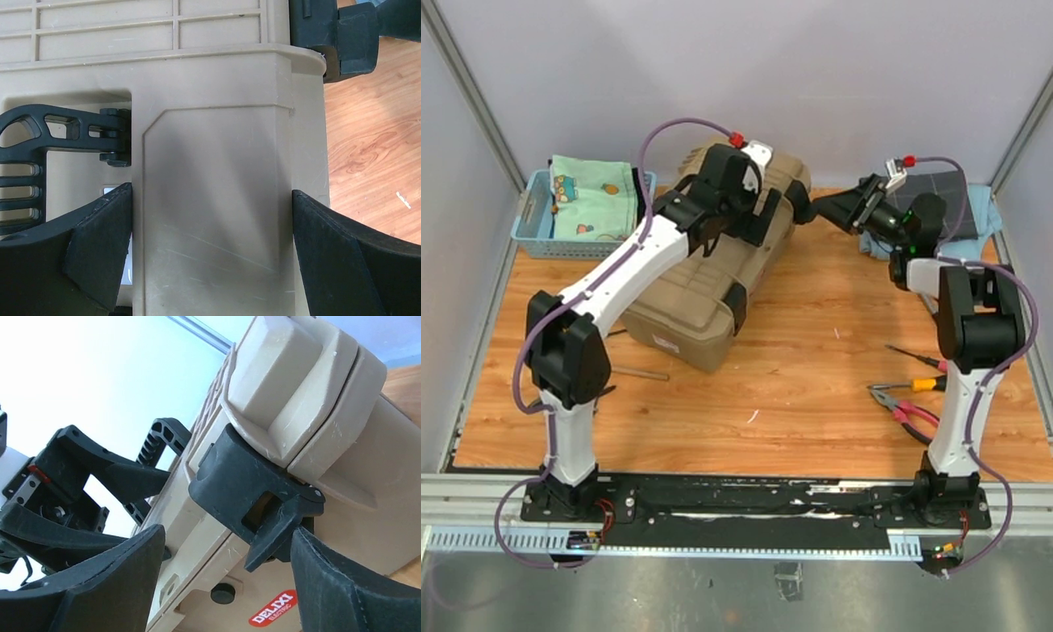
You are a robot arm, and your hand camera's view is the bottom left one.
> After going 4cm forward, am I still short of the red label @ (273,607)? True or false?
False.
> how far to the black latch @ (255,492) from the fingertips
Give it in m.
The black latch @ (255,492) sits 0.03m from the gripper's fingertips.
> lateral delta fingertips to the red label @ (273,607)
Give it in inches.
The left-right offset of the red label @ (273,607) with respect to the end effector is 2in right.
